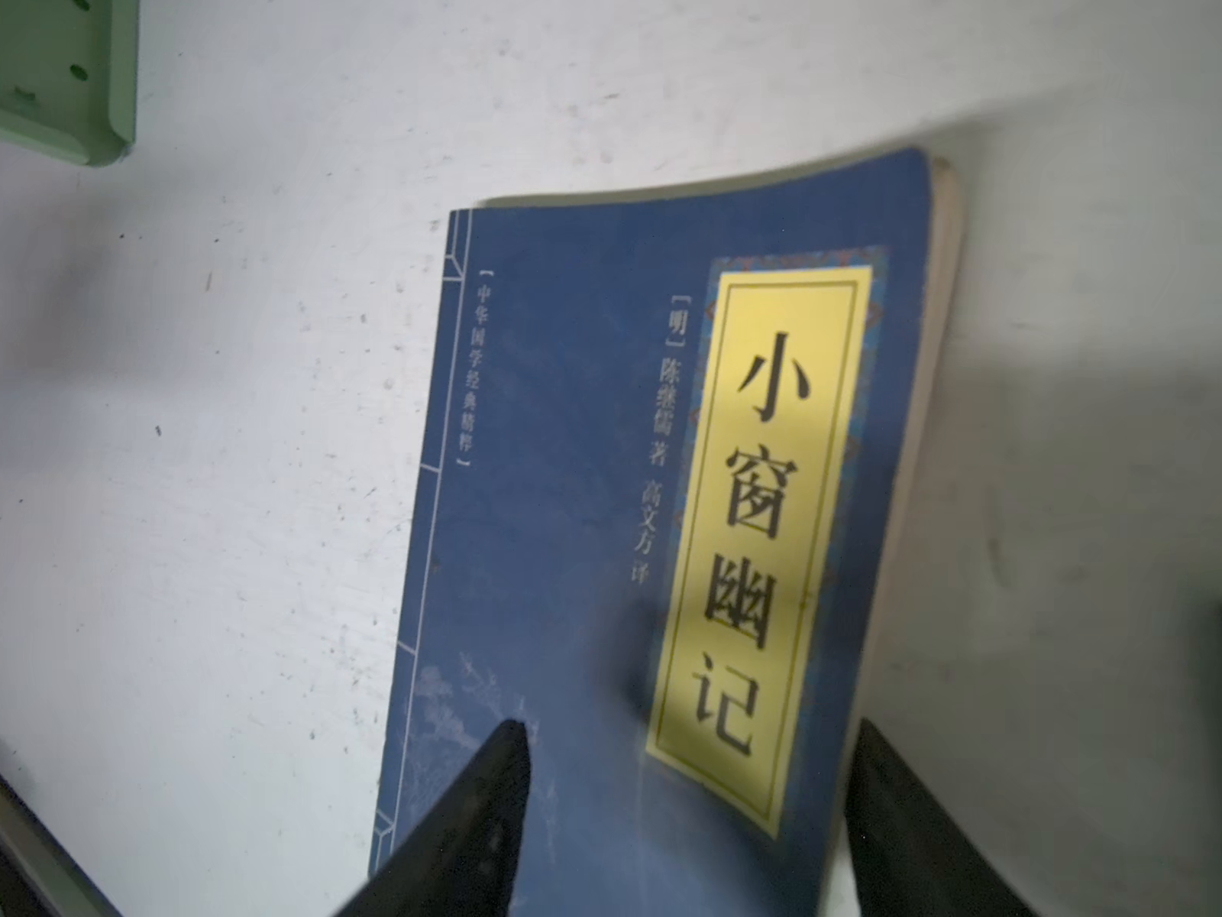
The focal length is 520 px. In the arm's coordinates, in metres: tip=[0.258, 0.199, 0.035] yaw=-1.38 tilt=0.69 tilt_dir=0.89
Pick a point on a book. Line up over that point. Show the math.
Book: pixel (684, 358)
Spot straight below the gripper: (701, 722)
Error right in the image ~ -0.002 m
Error up in the image ~ 0.068 m
Image right, in the arm's axes = (cos(yaw), sin(yaw)) = (cos(-1.38), sin(-1.38)) = (0.190, -0.982)
Image up, in the arm's axes = (-sin(yaw), cos(yaw)) = (0.982, 0.190)
Move = error right * image right + error up * image up = -0.002 * (0.190, -0.982) + 0.068 * (0.982, 0.190) = (0.066, 0.015) m
Target = tip + move = (0.258, 0.199) + (0.066, 0.015) = (0.324, 0.214) m
Length of the move = sqrt(0.066**2 + 0.015**2) = 0.068 m
Already lined up (within 0.02 m)? 0.068 >= 0.02, so no
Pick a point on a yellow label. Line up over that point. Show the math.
Yellow label: pixel (791, 316)
Spot straight below the gripper: (701, 722)
Error right in the image ~ 0.021 m
Error up in the image ~ 0.072 m
Image right, in the arm's axes = (cos(yaw), sin(yaw)) = (cos(-1.38), sin(-1.38)) = (0.190, -0.982)
Image up, in the arm's axes = (-sin(yaw), cos(yaw)) = (0.982, 0.190)
Move = error right * image right + error up * image up = 0.021 * (0.190, -0.982) + 0.072 * (0.982, 0.190) = (0.075, -0.007) m
Target = tip + move = (0.258, 0.199) + (0.075, -0.007) = (0.333, 0.192) m
Length of the move = sqrt(0.075**2 + (-0.007)**2) = 0.075 m
Already lined up (within 0.02 m)? 0.075 >= 0.02, so no
